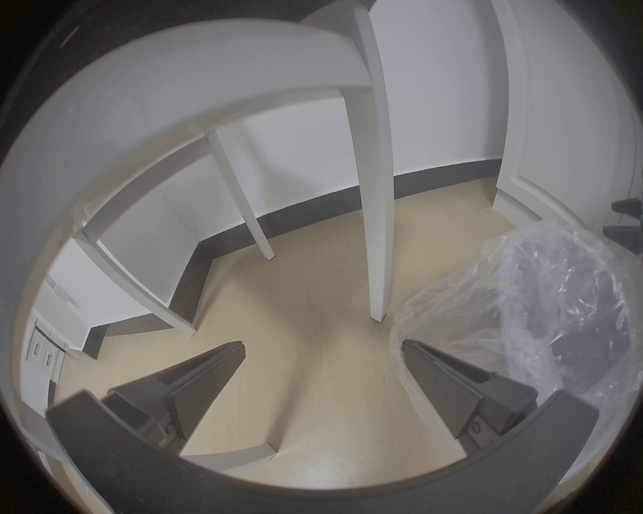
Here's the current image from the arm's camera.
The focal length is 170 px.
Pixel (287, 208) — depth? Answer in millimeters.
559 mm.
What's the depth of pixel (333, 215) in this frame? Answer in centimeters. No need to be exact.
61 cm.
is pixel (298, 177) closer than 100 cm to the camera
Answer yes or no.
Yes.
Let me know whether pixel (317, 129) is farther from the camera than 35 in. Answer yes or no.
No.
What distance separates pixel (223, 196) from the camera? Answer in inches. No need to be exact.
19 in.
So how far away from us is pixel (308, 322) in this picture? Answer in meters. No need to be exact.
0.36 m.
